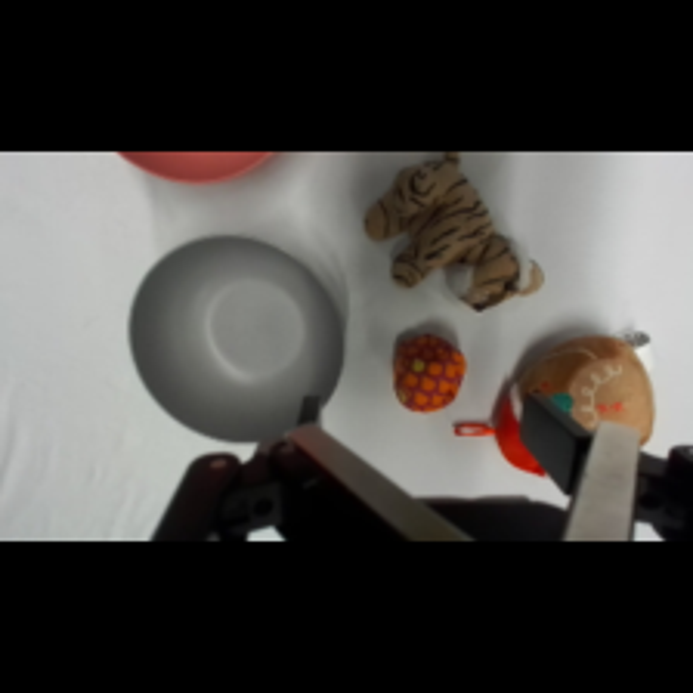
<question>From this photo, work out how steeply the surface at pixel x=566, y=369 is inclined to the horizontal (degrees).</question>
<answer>Approx. 68 deg.</answer>
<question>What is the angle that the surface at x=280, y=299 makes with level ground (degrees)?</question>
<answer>Approx. 1 deg.</answer>
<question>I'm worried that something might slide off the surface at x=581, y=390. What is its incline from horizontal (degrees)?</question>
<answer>Approx. 39 deg.</answer>
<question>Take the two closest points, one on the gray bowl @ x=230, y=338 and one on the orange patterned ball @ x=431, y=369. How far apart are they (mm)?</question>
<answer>Approx. 47 millimetres.</answer>
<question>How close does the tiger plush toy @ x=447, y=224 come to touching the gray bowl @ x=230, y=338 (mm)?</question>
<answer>Approx. 55 millimetres.</answer>
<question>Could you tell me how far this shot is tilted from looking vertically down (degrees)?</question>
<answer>Approx. 15 deg.</answer>
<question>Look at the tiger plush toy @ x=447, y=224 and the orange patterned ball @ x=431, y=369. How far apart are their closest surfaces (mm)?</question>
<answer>Approx. 34 millimetres.</answer>
